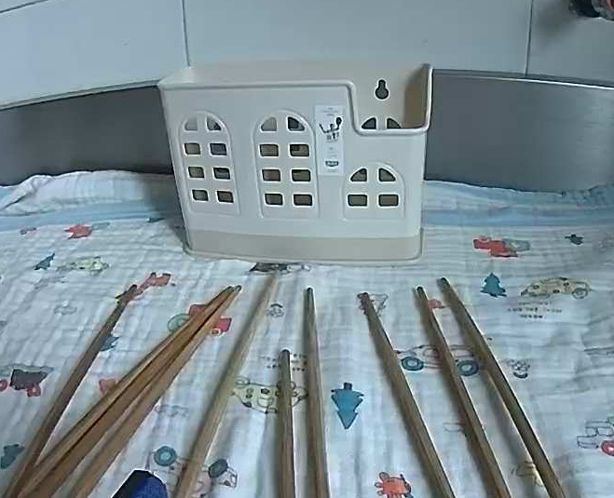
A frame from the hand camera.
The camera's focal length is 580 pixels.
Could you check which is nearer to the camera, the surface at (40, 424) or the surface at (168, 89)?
surface at (40, 424)

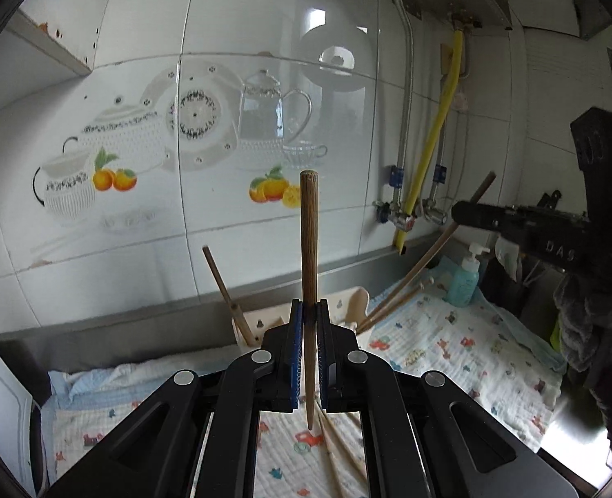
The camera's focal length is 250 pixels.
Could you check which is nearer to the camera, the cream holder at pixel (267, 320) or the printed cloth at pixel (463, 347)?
cream holder

